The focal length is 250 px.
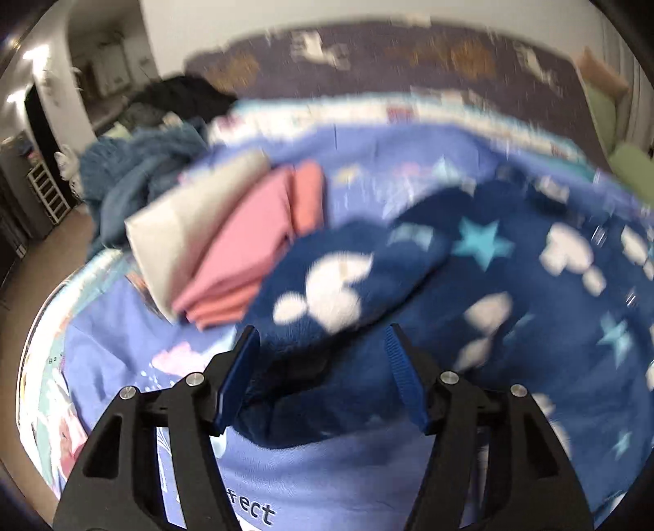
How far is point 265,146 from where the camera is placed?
57.5cm

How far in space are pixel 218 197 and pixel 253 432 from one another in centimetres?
35.3

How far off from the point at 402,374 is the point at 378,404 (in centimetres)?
3.4

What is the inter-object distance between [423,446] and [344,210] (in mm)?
280

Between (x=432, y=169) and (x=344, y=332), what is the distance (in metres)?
0.479

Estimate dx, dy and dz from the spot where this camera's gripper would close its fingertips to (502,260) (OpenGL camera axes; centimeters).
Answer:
(13.9, 3.9, -3.1)

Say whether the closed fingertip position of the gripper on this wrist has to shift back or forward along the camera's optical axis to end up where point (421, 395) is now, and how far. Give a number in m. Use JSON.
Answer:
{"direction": "back", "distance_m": 0.063}

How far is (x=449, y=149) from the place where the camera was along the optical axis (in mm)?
481

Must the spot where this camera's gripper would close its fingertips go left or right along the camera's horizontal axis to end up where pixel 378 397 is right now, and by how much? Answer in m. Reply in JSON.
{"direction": "right", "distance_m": 0.026}

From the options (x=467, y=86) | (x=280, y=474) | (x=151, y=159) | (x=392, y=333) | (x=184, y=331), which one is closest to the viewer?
(x=392, y=333)

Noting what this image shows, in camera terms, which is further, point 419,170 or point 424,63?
point 424,63

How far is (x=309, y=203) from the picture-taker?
0.304 metres

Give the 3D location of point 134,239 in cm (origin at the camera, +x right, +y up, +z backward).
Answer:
(-28.0, 3.8, -29.2)

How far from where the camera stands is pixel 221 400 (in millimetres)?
66

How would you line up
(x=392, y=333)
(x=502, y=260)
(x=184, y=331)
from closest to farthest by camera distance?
(x=392, y=333) < (x=502, y=260) < (x=184, y=331)

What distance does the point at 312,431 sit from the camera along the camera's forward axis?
0.354 ft

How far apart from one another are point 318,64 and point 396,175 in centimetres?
74.4

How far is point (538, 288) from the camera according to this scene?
0.434ft

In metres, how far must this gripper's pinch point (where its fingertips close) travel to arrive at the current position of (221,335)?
0.195

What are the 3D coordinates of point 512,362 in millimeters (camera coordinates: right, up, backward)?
(108, -56, -108)

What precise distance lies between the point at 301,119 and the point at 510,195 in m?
0.605

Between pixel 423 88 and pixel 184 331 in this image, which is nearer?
pixel 184 331

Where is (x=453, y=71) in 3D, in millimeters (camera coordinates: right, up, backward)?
(483, 728, -643)

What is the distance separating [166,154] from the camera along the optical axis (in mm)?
496

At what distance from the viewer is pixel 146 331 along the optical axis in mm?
302

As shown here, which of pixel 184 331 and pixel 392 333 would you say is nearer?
pixel 392 333

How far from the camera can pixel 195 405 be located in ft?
0.198
